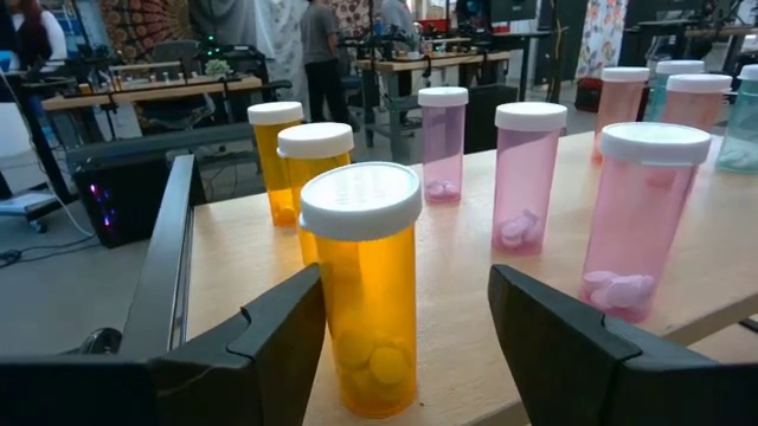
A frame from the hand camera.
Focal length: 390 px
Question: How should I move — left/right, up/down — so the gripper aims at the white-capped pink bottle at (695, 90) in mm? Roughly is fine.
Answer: right 153 mm; up 49 mm

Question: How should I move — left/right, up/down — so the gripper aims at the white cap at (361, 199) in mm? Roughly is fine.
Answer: left 14 mm; up 32 mm

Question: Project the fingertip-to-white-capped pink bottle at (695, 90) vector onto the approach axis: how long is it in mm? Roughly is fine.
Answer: roughly 111 mm

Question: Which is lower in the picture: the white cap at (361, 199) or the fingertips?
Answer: the fingertips

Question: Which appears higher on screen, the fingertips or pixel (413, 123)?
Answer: pixel (413, 123)

